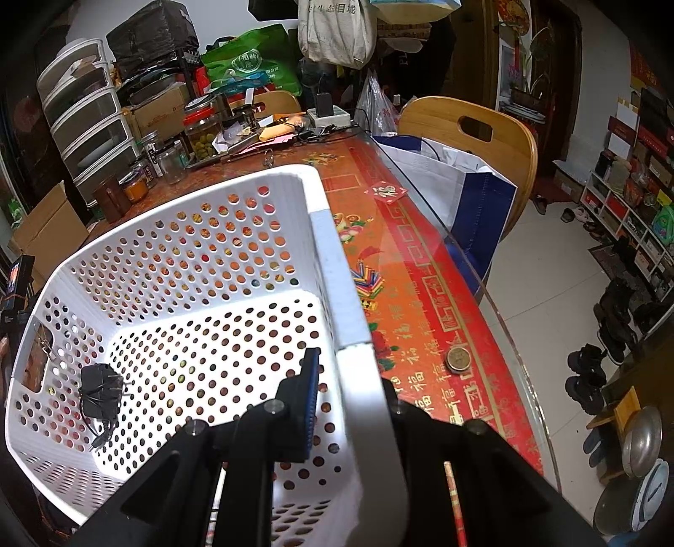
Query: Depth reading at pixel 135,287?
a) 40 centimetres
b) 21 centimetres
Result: b)
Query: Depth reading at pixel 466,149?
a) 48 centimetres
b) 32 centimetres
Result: a)
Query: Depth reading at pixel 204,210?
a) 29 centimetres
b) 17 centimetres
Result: b)
